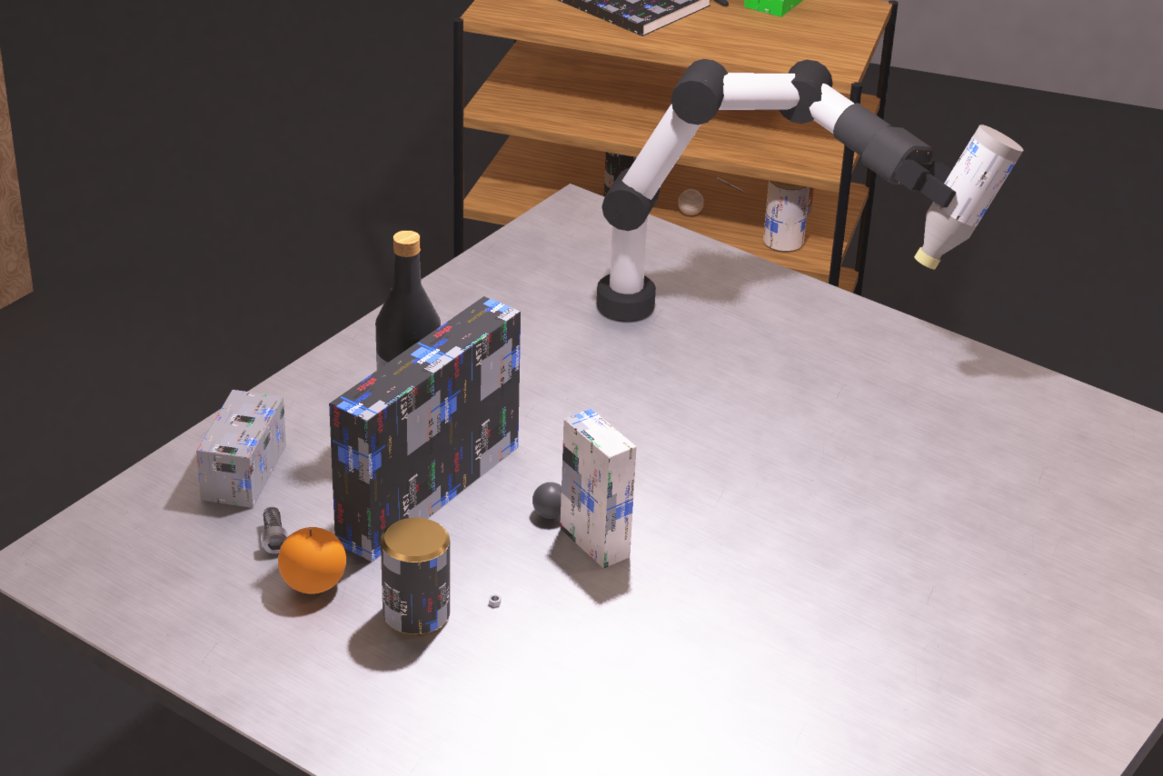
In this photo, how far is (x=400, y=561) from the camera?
2244 millimetres

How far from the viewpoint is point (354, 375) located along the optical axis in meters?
2.707

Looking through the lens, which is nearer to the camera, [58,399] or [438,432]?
[438,432]

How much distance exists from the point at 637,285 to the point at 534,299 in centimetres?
14.7

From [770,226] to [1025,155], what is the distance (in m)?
1.610

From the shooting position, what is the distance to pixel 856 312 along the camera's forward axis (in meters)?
2.869

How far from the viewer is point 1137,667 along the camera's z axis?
2.300 m

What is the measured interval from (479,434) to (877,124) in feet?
2.111

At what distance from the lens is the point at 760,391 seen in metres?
2.708

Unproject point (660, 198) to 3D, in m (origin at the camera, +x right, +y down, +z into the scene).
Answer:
(0.132, -0.318, 3.564)

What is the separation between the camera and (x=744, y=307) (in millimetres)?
2869

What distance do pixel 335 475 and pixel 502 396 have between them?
0.250m

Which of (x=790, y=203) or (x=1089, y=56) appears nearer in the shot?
(x=790, y=203)

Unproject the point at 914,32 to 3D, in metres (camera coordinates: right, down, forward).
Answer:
(0.805, -0.859, 5.128)

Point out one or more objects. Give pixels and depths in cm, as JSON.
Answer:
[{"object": "box", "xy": [242, 448], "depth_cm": 245.0}]

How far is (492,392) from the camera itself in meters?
2.493

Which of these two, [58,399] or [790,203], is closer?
[790,203]

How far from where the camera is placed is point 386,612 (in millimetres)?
2304
